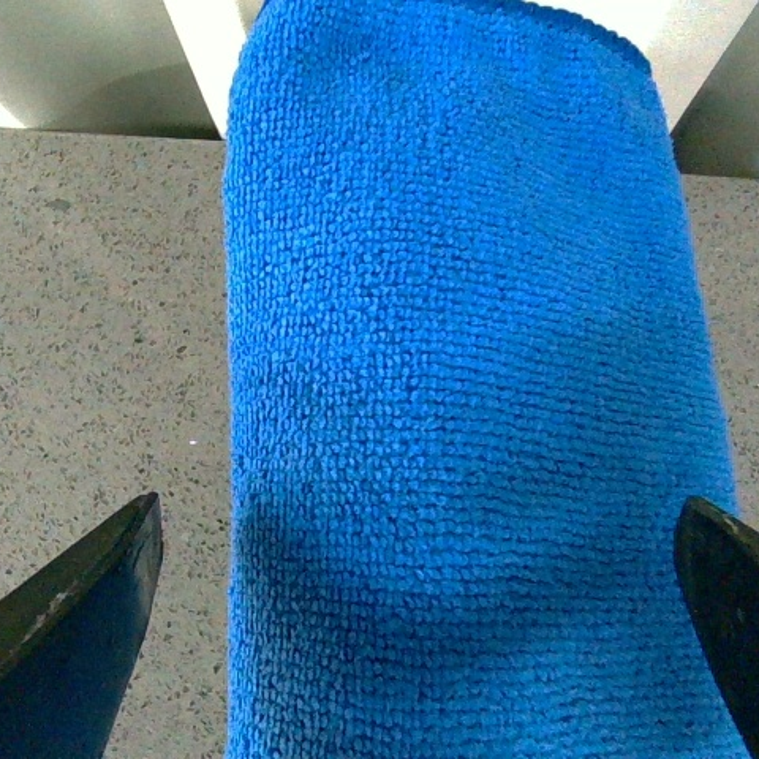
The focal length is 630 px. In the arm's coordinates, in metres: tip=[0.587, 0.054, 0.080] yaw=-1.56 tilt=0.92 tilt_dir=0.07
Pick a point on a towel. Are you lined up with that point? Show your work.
Towel: at (478, 422)
Where the gripper would land if it went straight down: (408, 521)
Offset right in the picture ≈ 0.011 m
Offset up in the picture ≈ 0.015 m
Picture right, in the arm's axes = (cos(yaw), sin(yaw)) = (cos(-1.56), sin(-1.56)) = (0.011, -1.000)
Picture up, in the arm's axes = (-sin(yaw), cos(yaw)) = (1.000, 0.011)
Move = offset right × picture right + offset up × picture up = 0.011 × (0.011, -1.000) + 0.015 × (1.000, 0.011) = (0.015, -0.011) m
Target = tip + move = (0.587, 0.054) + (0.015, -0.011) = (0.602, 0.043) m
Distance to move = √(0.015² + (-0.011)²) = 0.019 m
Lined up (within 0.02 m)? 0.019 < 0.02, so yes
